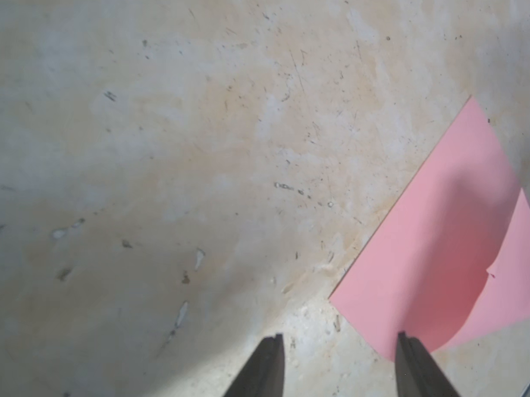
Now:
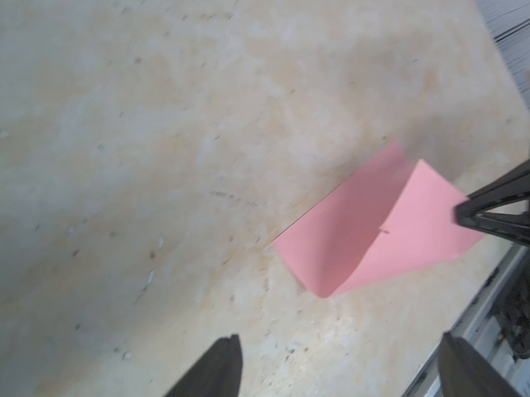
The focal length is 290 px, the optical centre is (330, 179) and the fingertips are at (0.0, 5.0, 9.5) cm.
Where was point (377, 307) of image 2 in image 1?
[463, 350]
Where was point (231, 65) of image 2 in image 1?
out of view
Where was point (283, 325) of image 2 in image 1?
[355, 379]
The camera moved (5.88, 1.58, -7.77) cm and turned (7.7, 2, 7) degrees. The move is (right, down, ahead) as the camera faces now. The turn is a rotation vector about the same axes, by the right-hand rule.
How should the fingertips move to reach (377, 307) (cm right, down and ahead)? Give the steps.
Match in image 1: (463, 350)
Lens distortion: small
Corrected for the turn = (463, 350) rotated by (-7.7, -2, -7) degrees = (486, 385)
Shift in x = 486 − 377 = 109 px
Pixels from centre = 486 − 330 = 156 px
Depth = (focal length × move right − pixels from centre × move ahead) ÷ shift = (290 × 5.88 − 156 × (-7.77)) ÷ 109 = (1705.2 − (-1212.12)) ÷ 109 = 2917.32 ÷ 109 = 26.8 cm
Right of the camera ≈ 4.3 cm
Down from the camera ≈ 11.0 cm
Offset = (right, down, depth) − fingertips = (4.3, 11.0, 26.8) − (0.0, 5.0, 9.5) = (4.3, 6.0, 17.3) cm
Would closing now pinch that exact spot? no
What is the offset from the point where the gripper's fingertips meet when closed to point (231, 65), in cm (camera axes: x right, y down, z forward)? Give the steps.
Match in image 1: out of view, so can't triangulate
Estimated depth ≈ 25.5 cm
Right of the camera ≈ -8.8 cm
Down from the camera ≈ -9.5 cm
Offset = (right, down, depth) − fingertips = (-8.8, -9.5, 25.5) − (0.0, 5.0, 9.5) = (-8.8, -14.5, 16.0) cm
Would closing now pinch that exact spot? no
